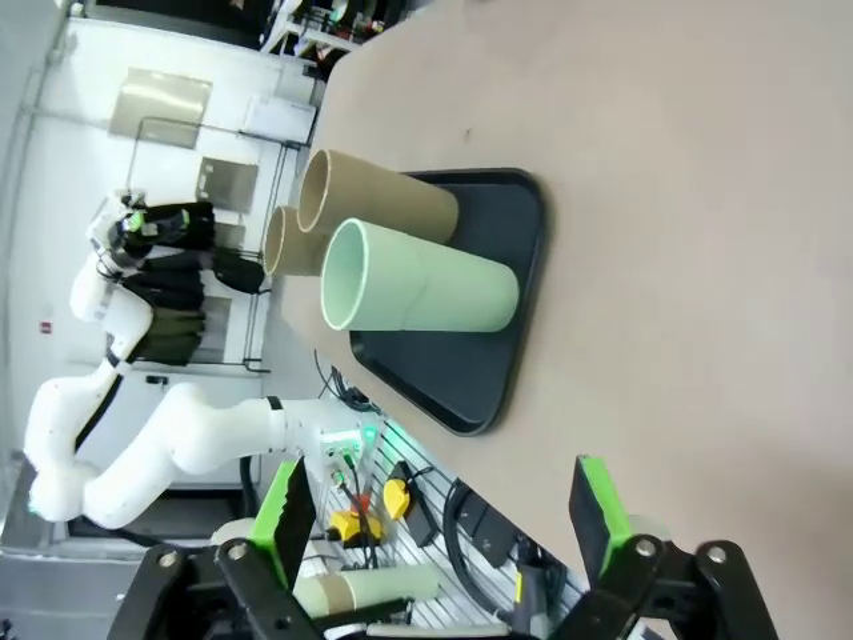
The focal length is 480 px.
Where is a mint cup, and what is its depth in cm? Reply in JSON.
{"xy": [420, 295], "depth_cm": 36.7}
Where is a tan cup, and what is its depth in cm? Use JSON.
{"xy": [380, 200], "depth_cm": 46.0}
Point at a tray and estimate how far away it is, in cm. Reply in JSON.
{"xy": [513, 267], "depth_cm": 44.1}
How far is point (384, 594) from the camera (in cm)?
67.2
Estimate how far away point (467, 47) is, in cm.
53.3
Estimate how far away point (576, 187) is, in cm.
38.3
